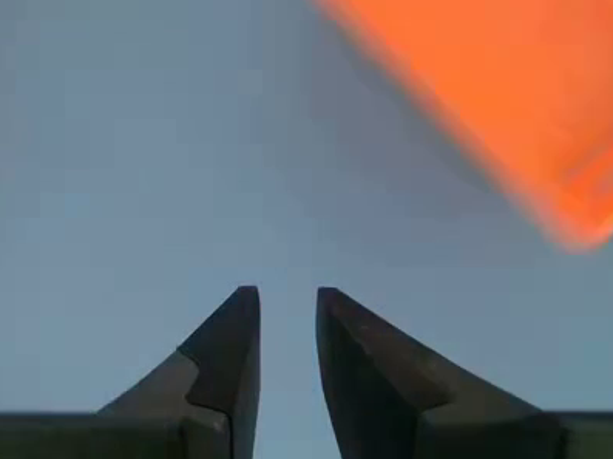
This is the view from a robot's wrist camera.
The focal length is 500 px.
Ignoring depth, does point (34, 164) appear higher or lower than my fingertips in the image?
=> higher
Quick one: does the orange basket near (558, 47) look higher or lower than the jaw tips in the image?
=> higher
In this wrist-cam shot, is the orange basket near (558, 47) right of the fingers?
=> yes
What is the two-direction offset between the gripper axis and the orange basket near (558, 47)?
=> 0.125 meters to the right / 0.056 meters up
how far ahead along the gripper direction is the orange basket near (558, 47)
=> 0.129 meters
